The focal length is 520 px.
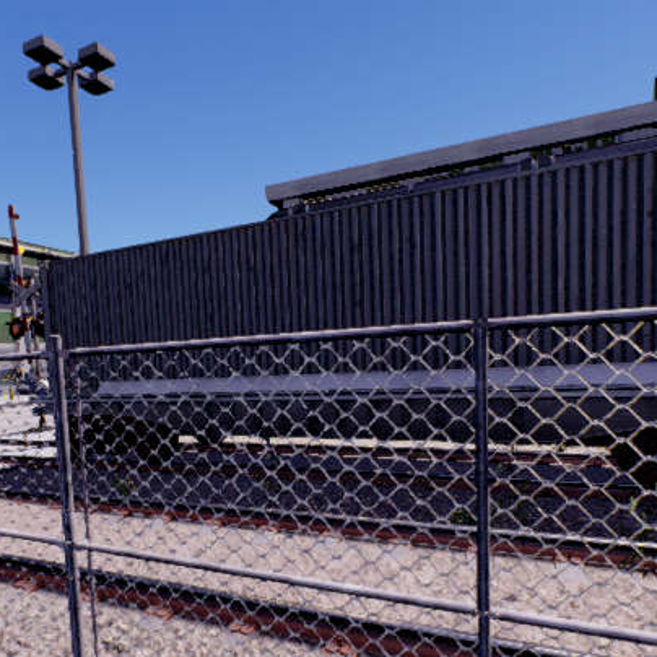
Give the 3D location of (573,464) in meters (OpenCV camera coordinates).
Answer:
(3.86, 2.25, 8.78)

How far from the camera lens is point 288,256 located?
8.15m

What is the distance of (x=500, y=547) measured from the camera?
496 cm

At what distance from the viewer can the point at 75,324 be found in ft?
31.3

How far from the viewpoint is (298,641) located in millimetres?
3291

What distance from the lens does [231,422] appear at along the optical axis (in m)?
8.23

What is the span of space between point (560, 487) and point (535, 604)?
3.31 metres

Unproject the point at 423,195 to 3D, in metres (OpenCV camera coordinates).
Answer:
(1.20, -1.70, 7.55)

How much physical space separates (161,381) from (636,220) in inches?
275

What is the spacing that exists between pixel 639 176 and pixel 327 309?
12.9 ft

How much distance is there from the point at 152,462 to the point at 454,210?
647 centimetres

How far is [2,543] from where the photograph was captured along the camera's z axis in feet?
17.0

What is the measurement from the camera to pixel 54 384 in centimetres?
256

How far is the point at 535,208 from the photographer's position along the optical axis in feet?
23.2

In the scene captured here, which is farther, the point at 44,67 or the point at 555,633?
the point at 44,67

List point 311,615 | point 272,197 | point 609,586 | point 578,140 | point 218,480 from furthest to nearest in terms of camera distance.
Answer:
point 272,197 > point 578,140 > point 218,480 > point 609,586 > point 311,615

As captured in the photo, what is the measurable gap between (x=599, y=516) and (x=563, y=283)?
9.09 feet

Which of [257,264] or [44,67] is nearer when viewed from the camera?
[257,264]

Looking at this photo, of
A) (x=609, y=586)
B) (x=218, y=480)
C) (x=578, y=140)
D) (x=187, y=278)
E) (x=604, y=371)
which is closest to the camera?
(x=609, y=586)

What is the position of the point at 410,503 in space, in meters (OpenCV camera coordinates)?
(1.06, 2.34, 6.85)

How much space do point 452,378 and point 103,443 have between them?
635 centimetres

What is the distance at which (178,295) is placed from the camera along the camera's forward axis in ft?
28.8

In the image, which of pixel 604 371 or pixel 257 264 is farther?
pixel 257 264
